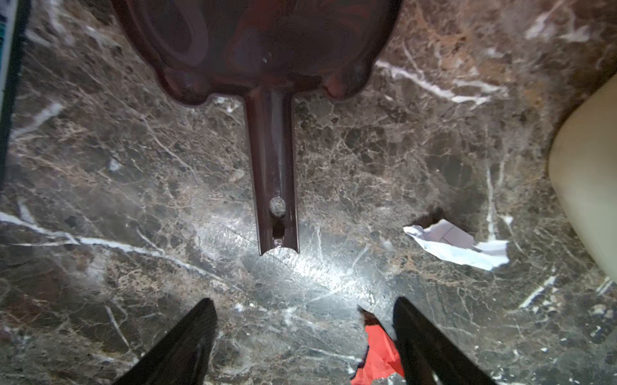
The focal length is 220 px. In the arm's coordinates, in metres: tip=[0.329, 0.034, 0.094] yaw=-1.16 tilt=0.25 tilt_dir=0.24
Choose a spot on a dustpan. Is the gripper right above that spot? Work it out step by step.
Dustpan: pixel (267, 66)
Where the gripper would land: (296, 235)
Offset right in the image ~ -0.018 m
Offset up in the image ~ 0.109 m
Image right, in the arm's axes = (cos(yaw), sin(yaw)) = (cos(-1.16), sin(-1.16)) = (0.399, -0.917)
Image up, in the arm's axes = (-sin(yaw), cos(yaw)) = (0.917, 0.399)
Move = offset right * image right + offset up * image up = -0.018 * (0.399, -0.917) + 0.109 * (0.917, 0.399) = (0.093, 0.060) m
Target = tip + move = (0.329, 0.034) + (0.093, 0.060) = (0.422, 0.094) m
Distance to move = sqrt(0.093**2 + 0.060**2) = 0.111 m
Lined up (within 0.02 m)? 0.111 >= 0.02, so no
